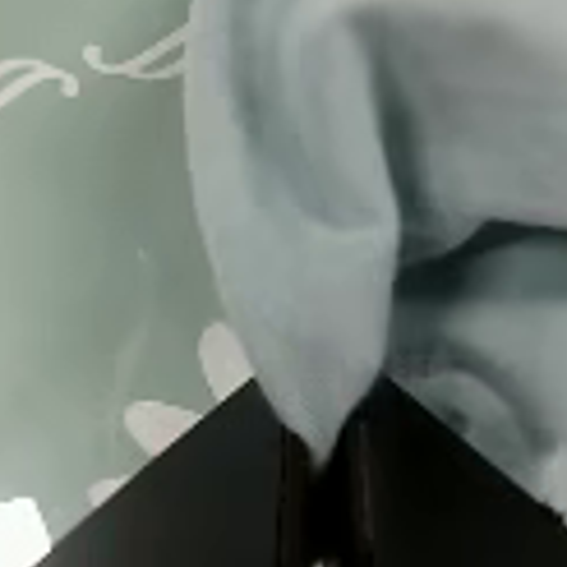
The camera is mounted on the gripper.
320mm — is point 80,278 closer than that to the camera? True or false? True
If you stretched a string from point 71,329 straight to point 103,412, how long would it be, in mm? 19mm
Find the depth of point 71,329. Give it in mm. 218mm
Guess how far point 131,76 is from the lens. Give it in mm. 196mm
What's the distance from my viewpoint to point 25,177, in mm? 204mm
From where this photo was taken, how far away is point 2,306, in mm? 215mm
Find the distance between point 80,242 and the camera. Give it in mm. 210mm
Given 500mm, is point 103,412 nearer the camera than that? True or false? True
